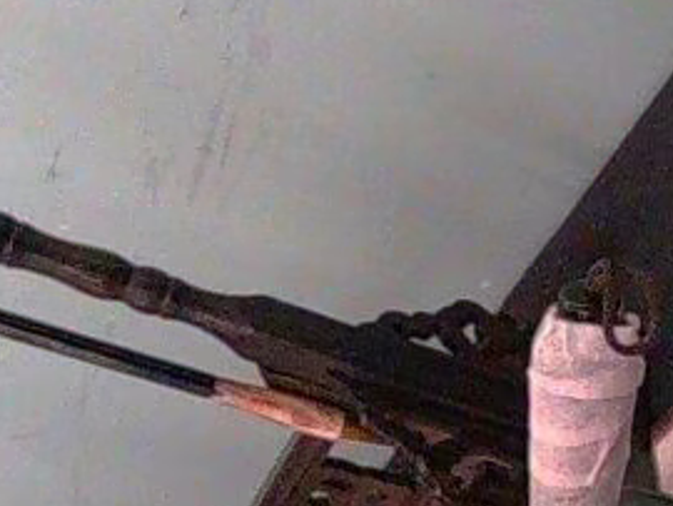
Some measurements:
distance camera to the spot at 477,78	407 millimeters
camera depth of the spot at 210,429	606 millimeters
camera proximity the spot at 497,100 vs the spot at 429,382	The spot at 429,382
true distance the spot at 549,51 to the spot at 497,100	32 millimeters
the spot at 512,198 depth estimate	450 millimeters
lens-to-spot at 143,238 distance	497 millimeters
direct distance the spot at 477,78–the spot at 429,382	167 millimeters
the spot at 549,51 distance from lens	394 millimeters
